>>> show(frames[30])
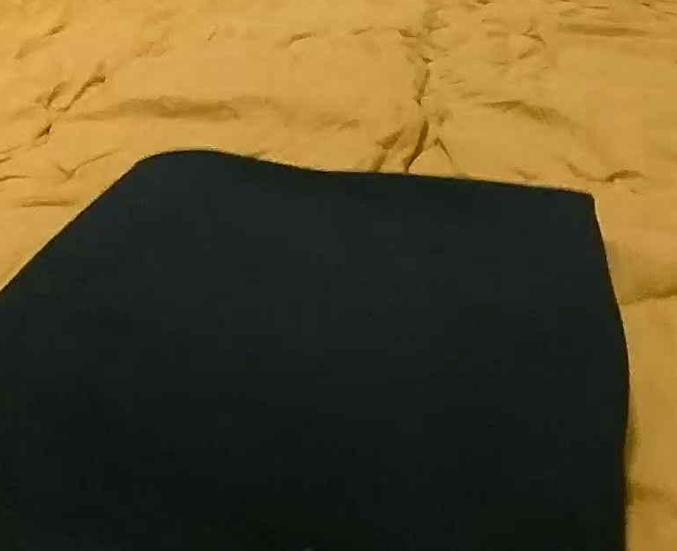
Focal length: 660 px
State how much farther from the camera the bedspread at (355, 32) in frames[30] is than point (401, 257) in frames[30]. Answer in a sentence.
From the viewpoint, the bedspread at (355, 32) in frames[30] is farther than point (401, 257) in frames[30] by approximately 45.3 cm.

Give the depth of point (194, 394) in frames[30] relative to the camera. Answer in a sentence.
In camera coordinates, point (194, 394) in frames[30] has a depth of 19.9 cm.

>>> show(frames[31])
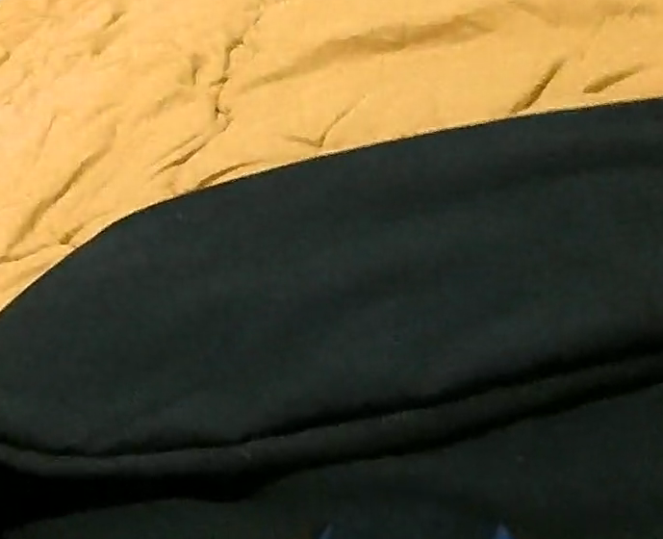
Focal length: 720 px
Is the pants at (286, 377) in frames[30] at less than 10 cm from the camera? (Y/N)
N.

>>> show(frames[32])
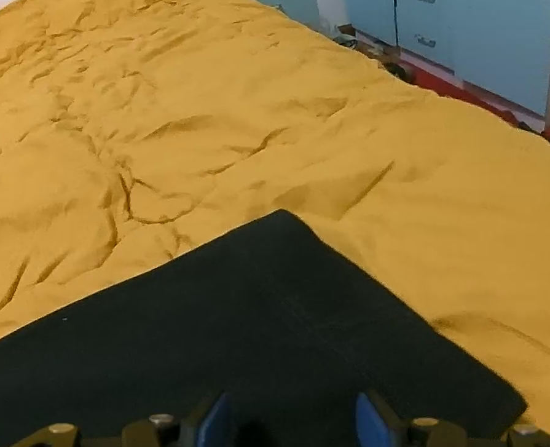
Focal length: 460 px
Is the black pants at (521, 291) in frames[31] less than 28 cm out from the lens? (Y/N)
Y.

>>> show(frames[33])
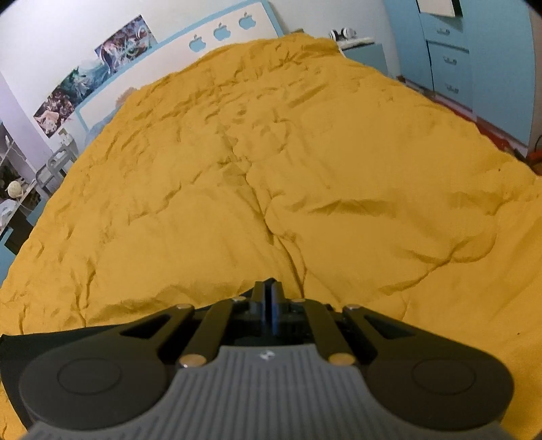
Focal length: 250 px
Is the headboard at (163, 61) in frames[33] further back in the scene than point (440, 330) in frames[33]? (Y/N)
Y.

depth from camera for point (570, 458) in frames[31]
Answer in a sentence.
The scene depth at point (570, 458) in frames[31] is 14.8 cm.

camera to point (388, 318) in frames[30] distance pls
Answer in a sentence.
Point (388, 318) in frames[30] sits 19.0 cm from the camera.

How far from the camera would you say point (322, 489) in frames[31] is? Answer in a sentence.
The range from the camera to point (322, 489) in frames[31] is 16.3 cm.

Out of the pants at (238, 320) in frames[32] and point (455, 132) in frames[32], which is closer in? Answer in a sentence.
The pants at (238, 320) in frames[32] and point (455, 132) in frames[32] differ in depth, and the closer of them is the pants at (238, 320) in frames[32].

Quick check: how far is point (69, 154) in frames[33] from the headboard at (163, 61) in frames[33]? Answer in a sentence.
Measured in 3D, the distance from point (69, 154) in frames[33] to the headboard at (163, 61) in frames[33] is 95.4 cm.

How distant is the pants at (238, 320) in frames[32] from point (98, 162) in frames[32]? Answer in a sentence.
The distance of point (98, 162) in frames[32] from the pants at (238, 320) in frames[32] is about 28.3 cm.

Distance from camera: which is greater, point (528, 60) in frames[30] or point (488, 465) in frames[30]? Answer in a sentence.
Between point (528, 60) in frames[30] and point (488, 465) in frames[30], the more distant from the lens is point (528, 60) in frames[30].

